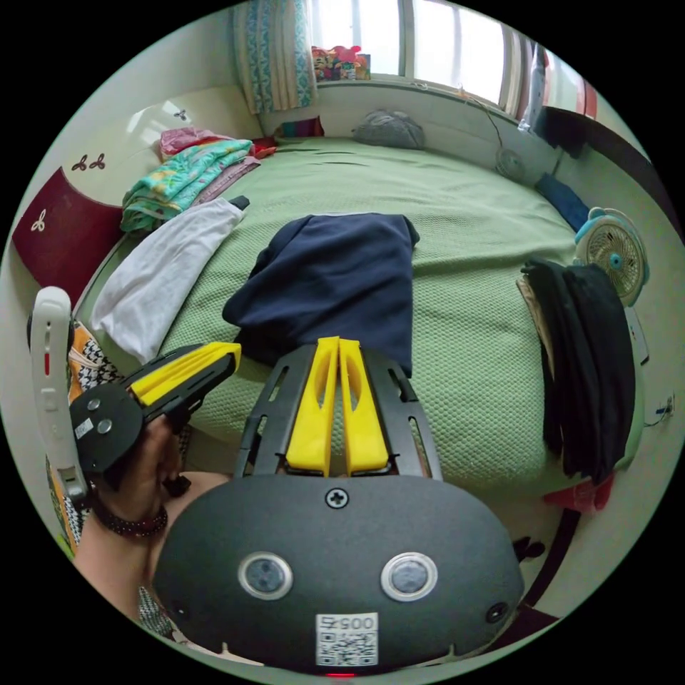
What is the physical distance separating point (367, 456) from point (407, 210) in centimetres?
48.5

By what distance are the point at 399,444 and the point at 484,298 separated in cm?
31.5

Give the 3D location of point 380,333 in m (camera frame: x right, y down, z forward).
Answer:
(0.041, -0.015, 0.230)

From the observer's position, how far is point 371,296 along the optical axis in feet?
0.81

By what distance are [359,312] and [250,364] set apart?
0.519 feet

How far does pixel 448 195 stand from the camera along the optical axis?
44.7 cm

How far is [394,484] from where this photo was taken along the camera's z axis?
47 mm

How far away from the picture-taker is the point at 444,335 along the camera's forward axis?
10.14 inches

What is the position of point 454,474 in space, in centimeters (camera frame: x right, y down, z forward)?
(13.1, 15.4, 18.8)

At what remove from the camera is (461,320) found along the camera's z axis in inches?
10.33

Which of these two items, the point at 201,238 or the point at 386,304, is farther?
the point at 201,238

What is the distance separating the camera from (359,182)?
0.46 metres

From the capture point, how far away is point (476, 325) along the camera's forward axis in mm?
259

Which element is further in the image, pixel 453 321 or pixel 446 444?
pixel 453 321

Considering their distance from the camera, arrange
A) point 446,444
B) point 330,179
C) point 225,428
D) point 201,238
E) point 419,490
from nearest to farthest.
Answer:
point 419,490 → point 446,444 → point 225,428 → point 201,238 → point 330,179

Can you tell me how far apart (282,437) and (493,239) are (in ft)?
1.76

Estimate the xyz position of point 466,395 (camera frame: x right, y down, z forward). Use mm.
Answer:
(149, 61, 215)

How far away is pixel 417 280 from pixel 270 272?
0.22 meters

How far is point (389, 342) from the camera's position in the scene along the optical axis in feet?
0.74

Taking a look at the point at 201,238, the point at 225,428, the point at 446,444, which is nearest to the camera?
the point at 446,444

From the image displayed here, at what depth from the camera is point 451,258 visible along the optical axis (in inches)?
11.61

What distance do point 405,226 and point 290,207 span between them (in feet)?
0.93
